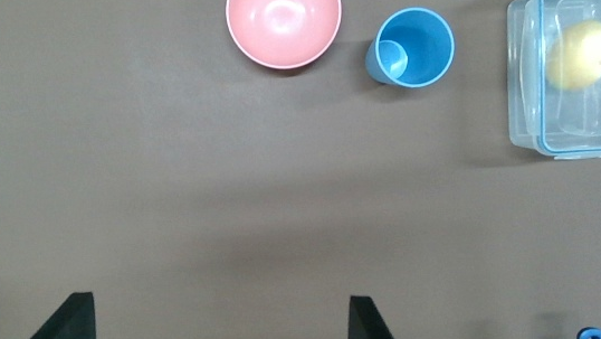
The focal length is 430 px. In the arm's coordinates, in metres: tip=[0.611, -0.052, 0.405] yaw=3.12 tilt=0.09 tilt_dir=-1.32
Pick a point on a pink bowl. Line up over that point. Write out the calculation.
Pink bowl: pixel (284, 10)
Going straight down, the gripper lands at: (251, 184)
Gap right in the picture ≈ 0.046 m
Gap up in the picture ≈ 0.220 m
Picture right, in the arm's axes = (cos(yaw), sin(yaw)) = (cos(3.12), sin(3.12)) = (-1.000, 0.022)
Picture up, in the arm's axes = (-sin(yaw), cos(yaw)) = (-0.022, -1.000)
Move = gap right × picture right + gap up × picture up = 0.046 × (-1.000, 0.022) + 0.220 × (-0.022, -1.000) = (-0.051, -0.219) m
New position = tip + move = (0.611, -0.052) + (-0.051, -0.219) = (0.560, -0.271) m
Length of the move = √((-0.051)² + (-0.219)²) = 0.225 m
Lined up already (within 0.02 m)? 0.225 ≥ 0.02, so no
